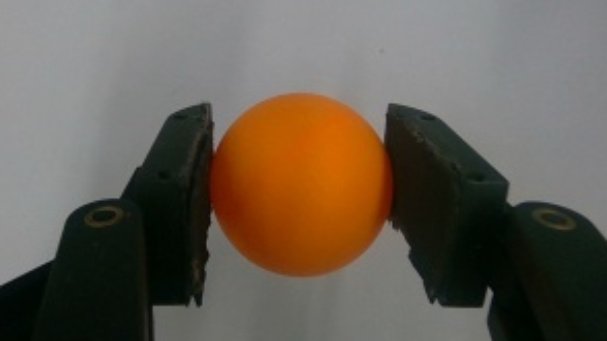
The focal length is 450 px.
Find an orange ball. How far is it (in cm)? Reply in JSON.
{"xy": [300, 168], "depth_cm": 7.8}
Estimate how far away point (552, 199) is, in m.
0.159
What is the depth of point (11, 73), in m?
0.229
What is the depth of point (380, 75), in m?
0.187
